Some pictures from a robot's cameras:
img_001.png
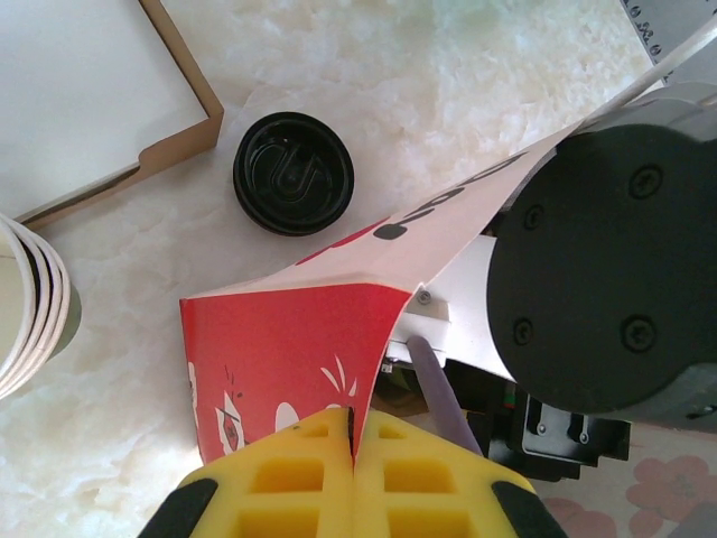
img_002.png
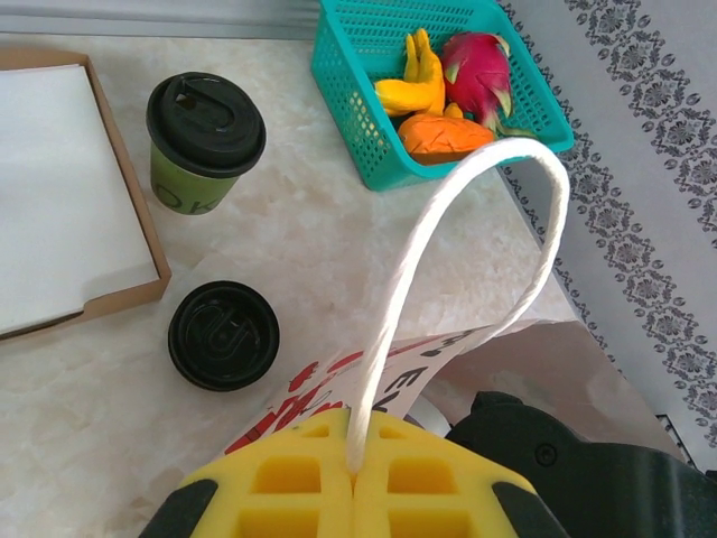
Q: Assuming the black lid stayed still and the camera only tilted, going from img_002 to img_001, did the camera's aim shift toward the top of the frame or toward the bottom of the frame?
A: toward the bottom of the frame
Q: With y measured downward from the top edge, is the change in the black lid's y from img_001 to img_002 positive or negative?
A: positive
